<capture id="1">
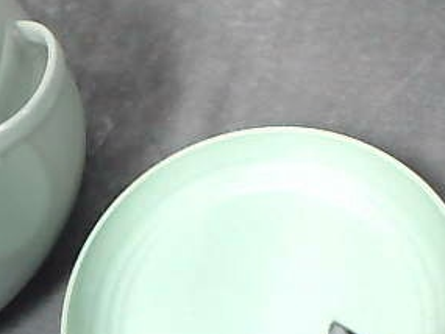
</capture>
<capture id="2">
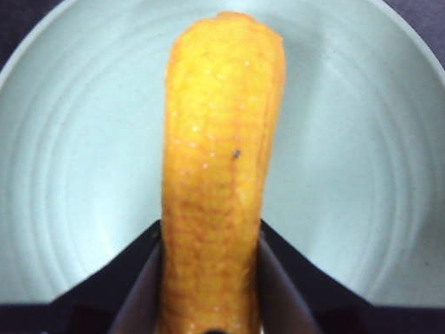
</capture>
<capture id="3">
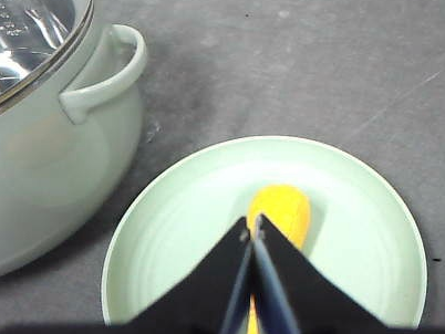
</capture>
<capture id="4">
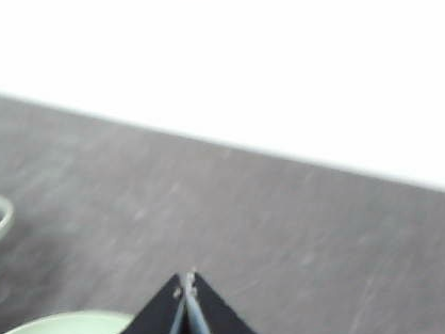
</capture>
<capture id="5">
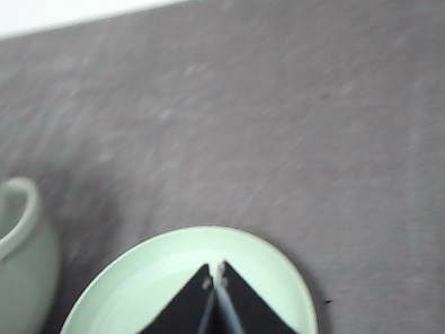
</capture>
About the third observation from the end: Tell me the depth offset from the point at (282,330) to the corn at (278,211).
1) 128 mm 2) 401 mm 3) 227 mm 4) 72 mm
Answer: 3)
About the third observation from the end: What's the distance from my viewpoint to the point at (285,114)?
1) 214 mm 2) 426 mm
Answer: 2)
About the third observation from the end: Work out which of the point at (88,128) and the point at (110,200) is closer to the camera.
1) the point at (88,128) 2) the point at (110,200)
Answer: 1)
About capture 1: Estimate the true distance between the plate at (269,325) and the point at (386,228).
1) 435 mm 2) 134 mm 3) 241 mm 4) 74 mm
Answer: 4)
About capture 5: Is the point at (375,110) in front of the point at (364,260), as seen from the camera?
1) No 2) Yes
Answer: 1)
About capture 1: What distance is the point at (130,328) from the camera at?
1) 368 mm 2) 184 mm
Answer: 1)
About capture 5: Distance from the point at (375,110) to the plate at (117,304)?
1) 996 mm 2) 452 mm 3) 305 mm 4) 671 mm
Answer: 3)
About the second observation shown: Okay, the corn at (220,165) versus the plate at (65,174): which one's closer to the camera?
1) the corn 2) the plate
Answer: 1)
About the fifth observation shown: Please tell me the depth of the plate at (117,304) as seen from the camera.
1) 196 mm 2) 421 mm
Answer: 2)
